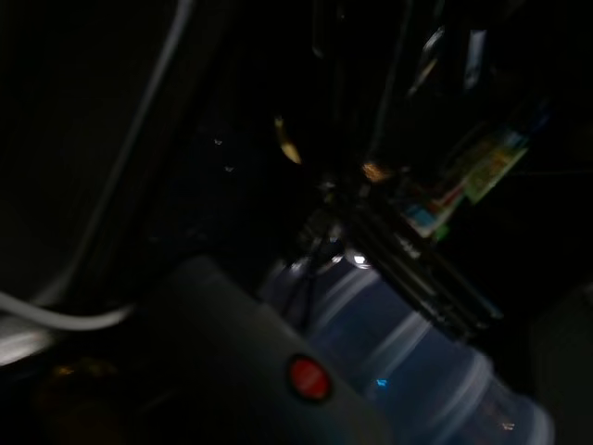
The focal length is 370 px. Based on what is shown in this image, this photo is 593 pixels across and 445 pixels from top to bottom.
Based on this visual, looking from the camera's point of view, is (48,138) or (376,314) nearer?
(48,138)

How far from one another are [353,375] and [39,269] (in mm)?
377

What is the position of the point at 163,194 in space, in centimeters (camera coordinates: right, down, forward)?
(-10.0, -2.5, 28.3)

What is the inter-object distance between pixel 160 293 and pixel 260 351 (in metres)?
0.11

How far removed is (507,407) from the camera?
1.555 feet

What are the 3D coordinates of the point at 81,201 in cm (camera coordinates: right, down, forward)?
(-16.9, -2.0, 29.2)

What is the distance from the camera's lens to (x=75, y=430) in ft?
1.08

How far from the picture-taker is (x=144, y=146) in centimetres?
26.2

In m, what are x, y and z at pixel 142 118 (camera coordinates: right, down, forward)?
(-0.104, -0.075, 0.254)

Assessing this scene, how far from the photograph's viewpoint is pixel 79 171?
288mm

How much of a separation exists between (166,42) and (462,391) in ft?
1.65

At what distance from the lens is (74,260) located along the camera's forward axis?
305mm

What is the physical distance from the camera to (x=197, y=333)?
32.9 cm

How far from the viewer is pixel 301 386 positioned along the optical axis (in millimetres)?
315

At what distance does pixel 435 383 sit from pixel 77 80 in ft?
1.67

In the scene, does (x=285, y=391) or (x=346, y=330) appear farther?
(x=346, y=330)

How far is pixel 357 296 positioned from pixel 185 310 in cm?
26.7

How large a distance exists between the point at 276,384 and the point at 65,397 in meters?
0.20

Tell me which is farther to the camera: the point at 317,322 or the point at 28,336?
the point at 317,322

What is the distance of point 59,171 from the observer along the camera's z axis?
29.7cm

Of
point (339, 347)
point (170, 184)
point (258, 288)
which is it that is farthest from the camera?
point (339, 347)

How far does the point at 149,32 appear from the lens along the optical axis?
0.769 ft

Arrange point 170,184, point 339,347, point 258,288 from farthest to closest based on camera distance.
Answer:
point 339,347 > point 258,288 > point 170,184
